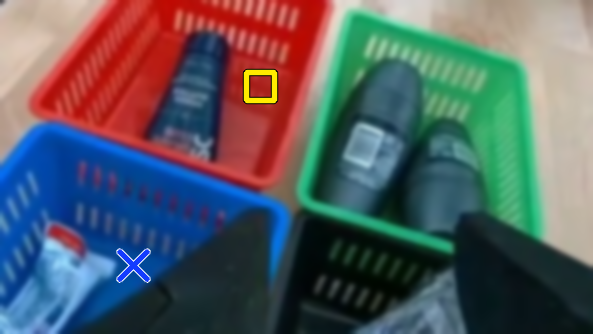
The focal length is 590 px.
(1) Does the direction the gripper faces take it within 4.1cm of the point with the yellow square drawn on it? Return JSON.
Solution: {"estimate": false}
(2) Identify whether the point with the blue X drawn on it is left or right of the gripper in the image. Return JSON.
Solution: {"estimate": "left"}
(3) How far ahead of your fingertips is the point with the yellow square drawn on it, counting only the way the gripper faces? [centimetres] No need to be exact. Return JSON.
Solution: {"estimate_cm": 26}
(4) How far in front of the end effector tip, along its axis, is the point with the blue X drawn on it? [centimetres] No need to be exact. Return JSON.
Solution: {"estimate_cm": 13}
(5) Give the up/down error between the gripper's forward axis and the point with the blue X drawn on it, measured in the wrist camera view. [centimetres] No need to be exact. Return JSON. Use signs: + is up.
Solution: {"up_cm": -10}
